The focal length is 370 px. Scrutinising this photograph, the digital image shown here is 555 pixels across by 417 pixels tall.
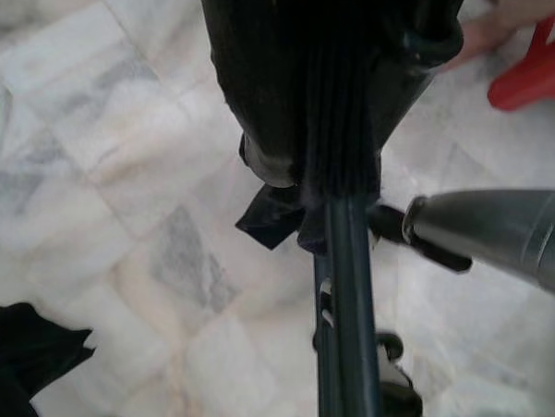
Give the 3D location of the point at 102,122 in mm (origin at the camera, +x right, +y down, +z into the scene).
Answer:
(-402, -198, 853)

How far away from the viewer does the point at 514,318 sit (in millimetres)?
781

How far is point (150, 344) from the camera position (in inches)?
33.09

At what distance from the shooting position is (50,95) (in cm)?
86.2

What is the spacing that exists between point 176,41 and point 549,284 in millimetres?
840

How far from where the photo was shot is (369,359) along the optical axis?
71 millimetres

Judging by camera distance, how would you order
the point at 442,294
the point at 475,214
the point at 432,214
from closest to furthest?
1. the point at 475,214
2. the point at 432,214
3. the point at 442,294

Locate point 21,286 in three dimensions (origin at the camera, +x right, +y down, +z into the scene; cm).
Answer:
(-59.9, 18.2, 86.0)

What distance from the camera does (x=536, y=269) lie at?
0.970 ft

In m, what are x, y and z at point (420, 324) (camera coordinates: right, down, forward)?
(0.309, 0.249, 0.789)

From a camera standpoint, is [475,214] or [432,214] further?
[432,214]

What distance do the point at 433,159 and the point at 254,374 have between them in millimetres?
620

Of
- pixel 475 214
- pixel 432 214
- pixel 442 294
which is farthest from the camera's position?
pixel 442 294

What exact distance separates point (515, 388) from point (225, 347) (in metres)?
0.64

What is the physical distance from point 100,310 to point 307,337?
47.8cm

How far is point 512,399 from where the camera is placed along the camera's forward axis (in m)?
0.78

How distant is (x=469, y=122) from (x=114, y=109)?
2.607ft

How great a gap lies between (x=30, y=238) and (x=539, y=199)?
3.197 ft

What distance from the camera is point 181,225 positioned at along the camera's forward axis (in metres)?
0.84

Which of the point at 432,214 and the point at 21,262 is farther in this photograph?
the point at 21,262

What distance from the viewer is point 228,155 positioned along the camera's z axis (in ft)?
2.75

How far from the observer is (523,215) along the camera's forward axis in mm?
310
